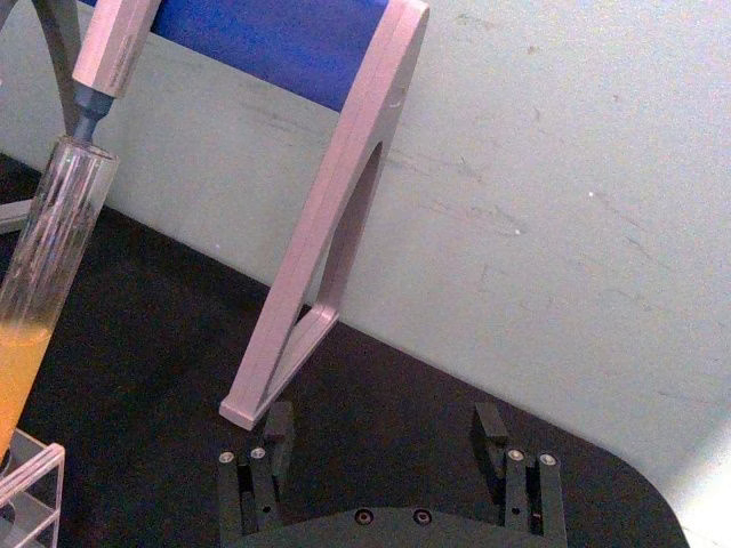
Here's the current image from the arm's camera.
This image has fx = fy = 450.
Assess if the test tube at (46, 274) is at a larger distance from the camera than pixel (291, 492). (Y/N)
N
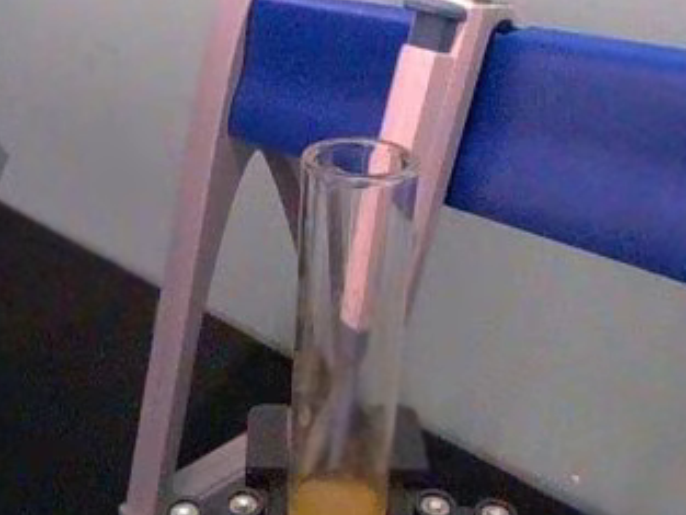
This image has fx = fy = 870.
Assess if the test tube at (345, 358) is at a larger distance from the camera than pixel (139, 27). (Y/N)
N
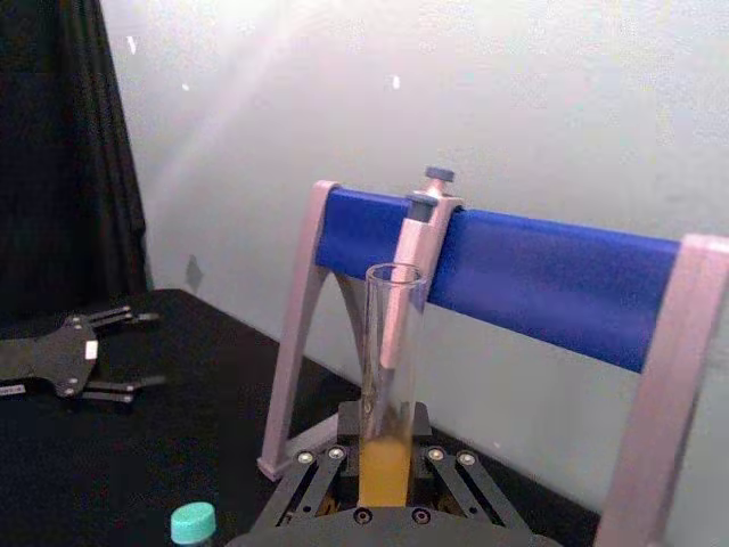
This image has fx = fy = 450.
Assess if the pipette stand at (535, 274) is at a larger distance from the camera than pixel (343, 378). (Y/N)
N
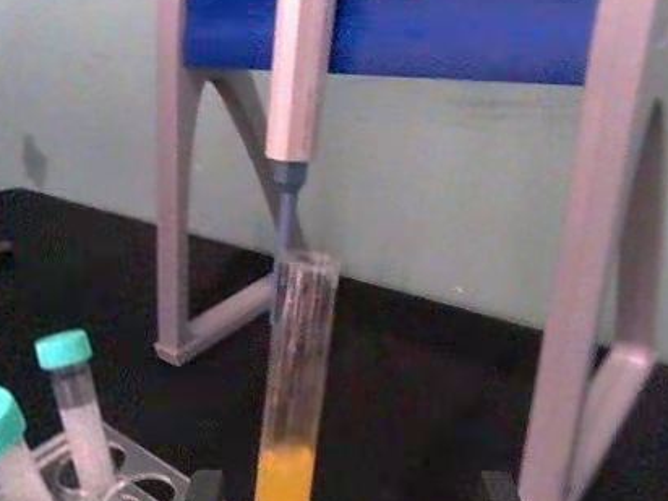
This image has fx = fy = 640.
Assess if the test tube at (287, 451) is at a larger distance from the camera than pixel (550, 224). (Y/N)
N
